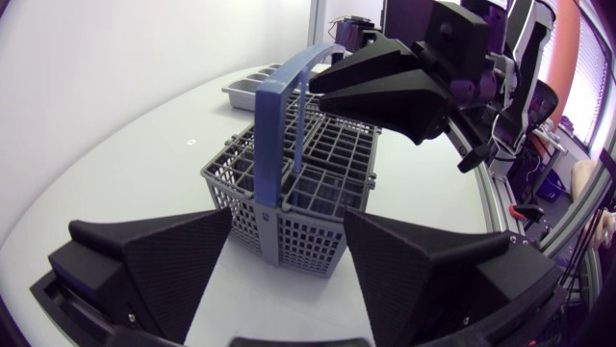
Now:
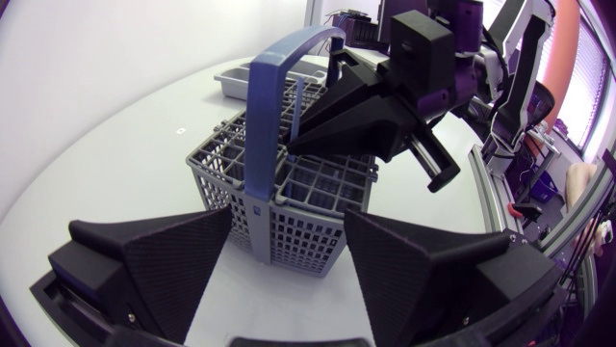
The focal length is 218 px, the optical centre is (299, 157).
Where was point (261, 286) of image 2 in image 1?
[269, 287]
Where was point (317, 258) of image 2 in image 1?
[321, 260]
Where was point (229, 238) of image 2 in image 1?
[240, 243]
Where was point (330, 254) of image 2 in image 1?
[333, 256]
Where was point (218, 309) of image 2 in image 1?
[230, 308]
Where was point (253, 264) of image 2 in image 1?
[262, 266]
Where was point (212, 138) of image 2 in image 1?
[223, 152]
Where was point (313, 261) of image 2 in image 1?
[317, 263]
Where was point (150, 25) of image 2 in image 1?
[158, 38]
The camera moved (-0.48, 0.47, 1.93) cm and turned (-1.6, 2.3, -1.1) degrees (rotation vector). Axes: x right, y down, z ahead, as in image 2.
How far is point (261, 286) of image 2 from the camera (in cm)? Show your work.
Same point in image 1: (269, 287)
Lens distortion: too large to triangulate
Depth by eye ~ 20.0 cm
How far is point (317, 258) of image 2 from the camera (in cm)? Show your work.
Same point in image 1: (321, 260)
Lens distortion: too large to triangulate
Depth by eye ~ 18.5 cm
